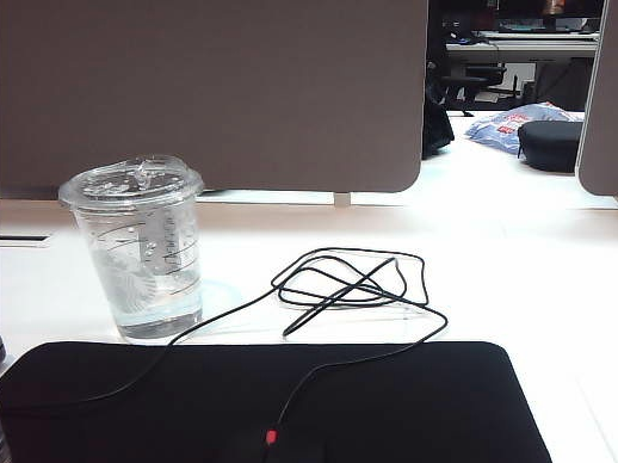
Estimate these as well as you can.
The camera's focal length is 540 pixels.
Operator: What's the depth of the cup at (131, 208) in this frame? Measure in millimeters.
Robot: About 366 mm
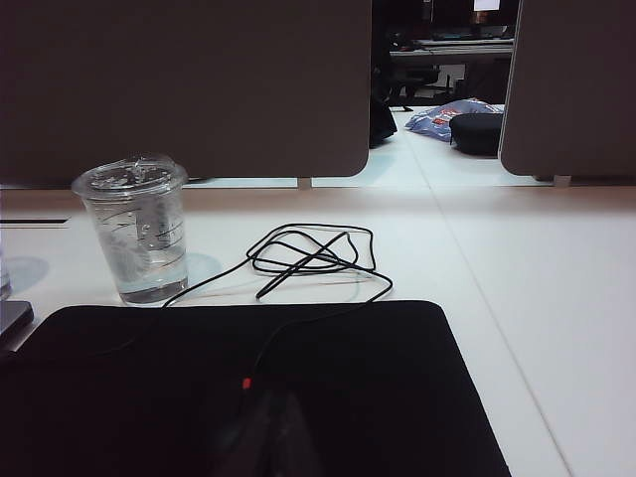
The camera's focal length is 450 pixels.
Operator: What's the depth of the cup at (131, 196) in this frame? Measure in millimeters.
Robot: About 374 mm
